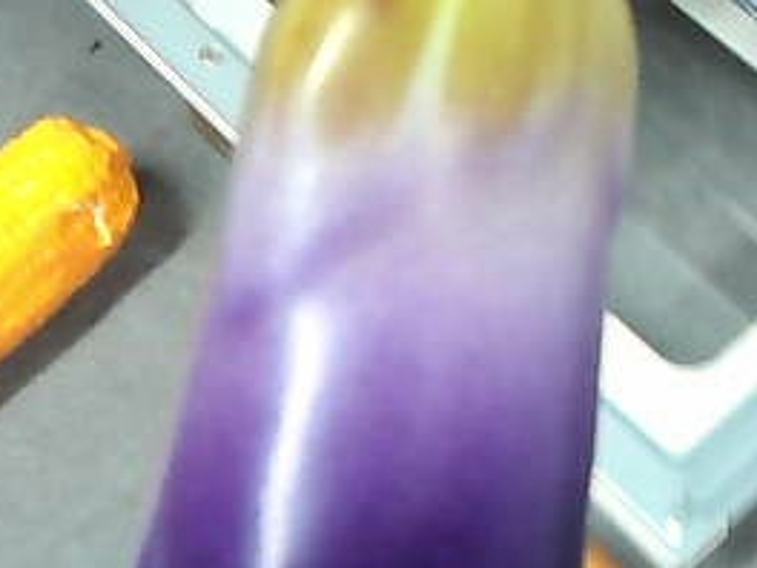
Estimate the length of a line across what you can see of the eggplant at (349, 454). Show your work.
True span: about 3.4 cm
Opposite edges: (175, 444), (590, 470)
Apparent span = sqrt((590 - 175)^2 + (470 - 444)^2) = 416 px
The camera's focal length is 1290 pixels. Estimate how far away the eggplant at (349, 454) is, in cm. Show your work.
Distance = focal length * true span / apparent span = 1290 * 3.4 / 416 = 10.5 cm
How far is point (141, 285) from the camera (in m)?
0.42
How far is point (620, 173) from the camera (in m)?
0.11
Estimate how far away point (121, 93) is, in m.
0.44
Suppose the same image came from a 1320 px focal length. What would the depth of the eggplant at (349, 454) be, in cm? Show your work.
Distance = focal length * true span / apparent span = 1320 * 3.4 / 416 = 10.8 cm
